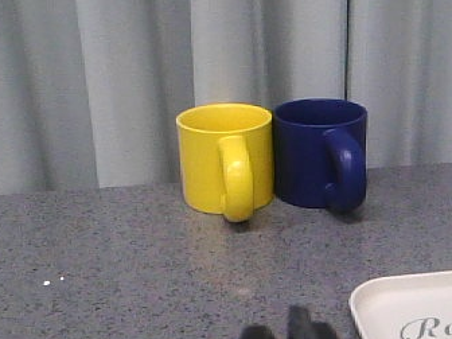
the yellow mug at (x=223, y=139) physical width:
8 centimetres
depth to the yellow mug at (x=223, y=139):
57 centimetres
